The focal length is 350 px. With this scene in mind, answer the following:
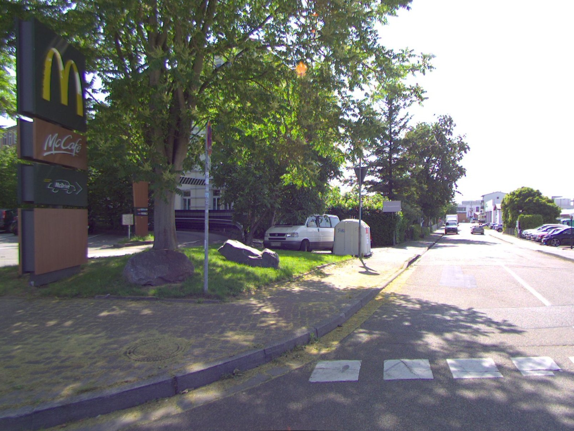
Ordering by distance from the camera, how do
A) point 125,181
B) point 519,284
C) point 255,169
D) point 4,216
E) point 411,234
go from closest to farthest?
1. point 519,284
2. point 255,169
3. point 125,181
4. point 4,216
5. point 411,234

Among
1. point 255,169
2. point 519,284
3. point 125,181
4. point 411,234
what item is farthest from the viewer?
point 411,234

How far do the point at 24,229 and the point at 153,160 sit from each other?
2.98 meters

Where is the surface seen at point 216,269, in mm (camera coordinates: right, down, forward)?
(-1557, 1141, 7849)

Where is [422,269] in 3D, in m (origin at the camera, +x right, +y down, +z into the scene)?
(4.31, 1.65, 11.07)

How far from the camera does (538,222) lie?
138 feet

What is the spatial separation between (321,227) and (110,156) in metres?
10.6

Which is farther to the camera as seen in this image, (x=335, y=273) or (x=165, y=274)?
(x=335, y=273)

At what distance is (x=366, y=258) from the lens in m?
13.1

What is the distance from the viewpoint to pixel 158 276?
21.4 ft

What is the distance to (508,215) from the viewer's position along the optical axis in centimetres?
4765

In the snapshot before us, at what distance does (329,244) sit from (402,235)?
14.4 meters

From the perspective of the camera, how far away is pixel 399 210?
24.6 metres

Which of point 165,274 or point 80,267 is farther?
point 80,267

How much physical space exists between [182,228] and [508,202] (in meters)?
42.4

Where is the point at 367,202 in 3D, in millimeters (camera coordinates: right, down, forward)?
(5756, -876, 24917)

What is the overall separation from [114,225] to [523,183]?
49234 millimetres

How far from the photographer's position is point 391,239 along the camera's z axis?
2387 cm

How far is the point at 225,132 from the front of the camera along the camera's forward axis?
752 cm

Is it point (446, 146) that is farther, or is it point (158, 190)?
point (446, 146)

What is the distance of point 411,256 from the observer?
14.7m

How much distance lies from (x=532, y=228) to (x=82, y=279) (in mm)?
41819

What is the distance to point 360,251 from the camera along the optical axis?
47.6 feet
